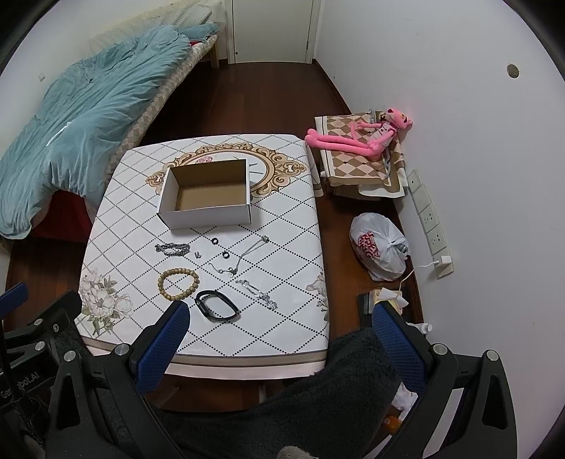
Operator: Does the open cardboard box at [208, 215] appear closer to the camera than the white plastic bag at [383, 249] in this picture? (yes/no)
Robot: Yes.
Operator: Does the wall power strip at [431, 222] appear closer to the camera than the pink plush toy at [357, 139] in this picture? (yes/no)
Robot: Yes.
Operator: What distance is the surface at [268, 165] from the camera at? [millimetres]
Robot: Somewhere near 520 millimetres.
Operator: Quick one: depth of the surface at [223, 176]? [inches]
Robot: 18.5 inches or so.
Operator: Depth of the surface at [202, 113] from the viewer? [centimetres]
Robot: Maybe 132.7 centimetres.
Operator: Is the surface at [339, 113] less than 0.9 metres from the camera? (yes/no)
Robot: No.
